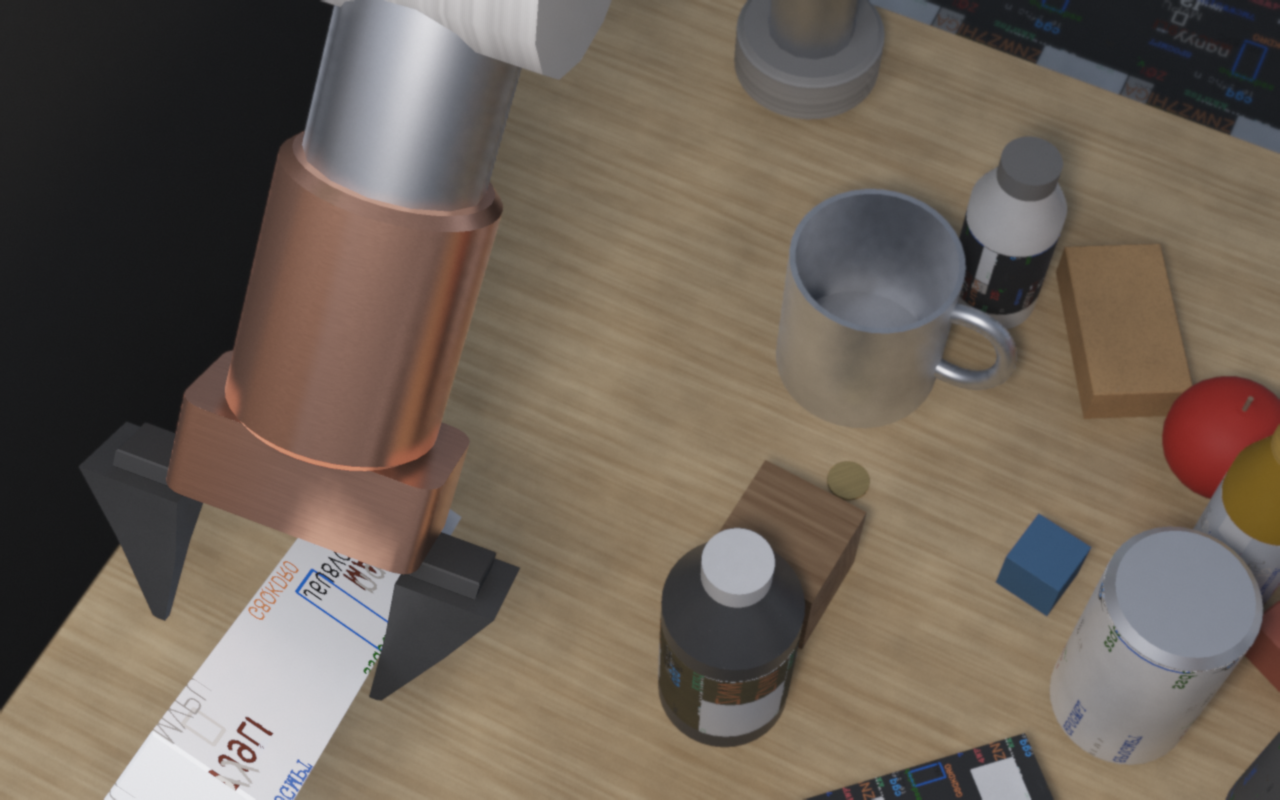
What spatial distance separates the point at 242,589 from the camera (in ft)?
2.935

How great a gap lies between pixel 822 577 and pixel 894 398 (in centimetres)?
12.4

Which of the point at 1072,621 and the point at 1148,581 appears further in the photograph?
the point at 1072,621

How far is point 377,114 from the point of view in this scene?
0.451m

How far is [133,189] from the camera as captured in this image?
3.417 feet

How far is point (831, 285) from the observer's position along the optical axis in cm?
97.3

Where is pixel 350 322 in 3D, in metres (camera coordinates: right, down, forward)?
(-0.074, -0.020, 0.469)

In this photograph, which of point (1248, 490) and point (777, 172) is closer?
point (1248, 490)

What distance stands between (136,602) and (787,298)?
351 mm

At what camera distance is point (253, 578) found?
0.898 meters

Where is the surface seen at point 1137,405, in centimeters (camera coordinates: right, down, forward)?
(25.4, 0.3, 93.6)

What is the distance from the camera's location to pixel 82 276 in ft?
3.374

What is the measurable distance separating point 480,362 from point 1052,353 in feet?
0.991

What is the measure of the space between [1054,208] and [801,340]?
0.141 m

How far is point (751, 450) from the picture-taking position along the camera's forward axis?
93.6 centimetres

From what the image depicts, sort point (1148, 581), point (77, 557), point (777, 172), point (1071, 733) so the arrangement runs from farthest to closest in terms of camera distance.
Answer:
1. point (77, 557)
2. point (777, 172)
3. point (1071, 733)
4. point (1148, 581)

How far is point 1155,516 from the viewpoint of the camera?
36.16 inches
